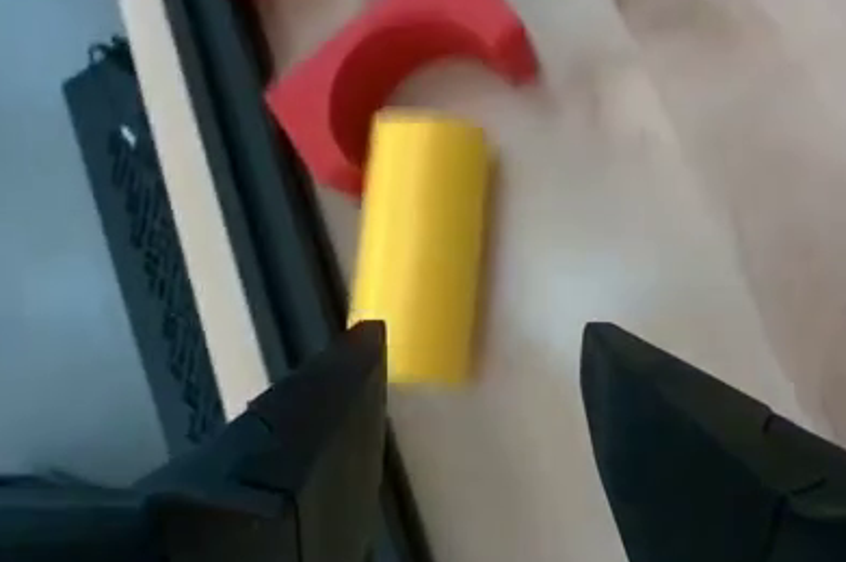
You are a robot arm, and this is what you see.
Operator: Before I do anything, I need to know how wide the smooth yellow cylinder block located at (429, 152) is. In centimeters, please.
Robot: Roughly 2.9 cm.
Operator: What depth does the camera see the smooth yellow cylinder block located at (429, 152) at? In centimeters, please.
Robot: Roughly 16.1 cm.
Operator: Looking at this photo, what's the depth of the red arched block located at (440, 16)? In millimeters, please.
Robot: Roughly 164 mm.
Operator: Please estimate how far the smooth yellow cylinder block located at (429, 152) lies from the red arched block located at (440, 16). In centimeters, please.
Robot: Roughly 3.3 cm.
